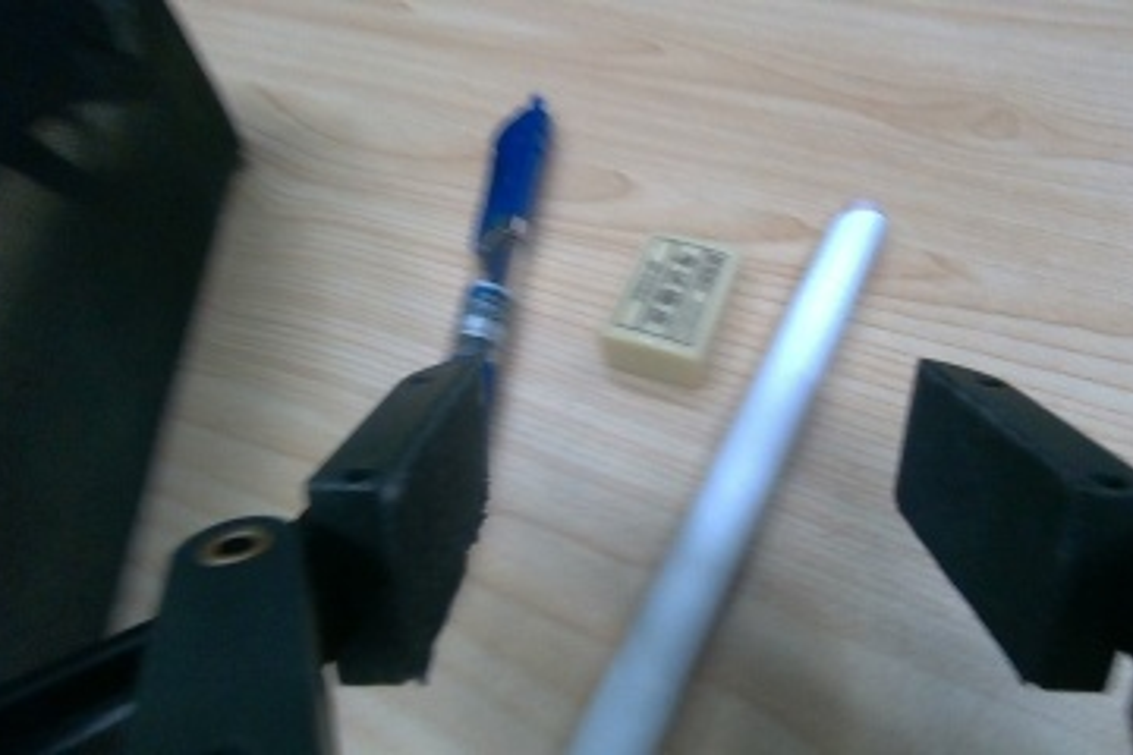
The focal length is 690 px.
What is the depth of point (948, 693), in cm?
11.6
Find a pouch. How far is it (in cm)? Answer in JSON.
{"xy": [55, 316], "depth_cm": 12.1}
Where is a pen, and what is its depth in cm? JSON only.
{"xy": [501, 221], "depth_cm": 17.1}
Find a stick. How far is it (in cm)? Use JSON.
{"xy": [747, 473], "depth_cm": 13.0}
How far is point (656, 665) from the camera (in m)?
0.112
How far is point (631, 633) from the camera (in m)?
0.116
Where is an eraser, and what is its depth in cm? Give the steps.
Pixel: (671, 309)
Edge pixels: (623, 294), (720, 323)
Apparent span = sqrt((720 - 623)^2 + (323 - 294)^2) = 101 px
Actual span: about 2.2 cm
Distance from the camera = focal length * actual span / apparent span = 690 * 2.2 / 101 = 15.0 cm
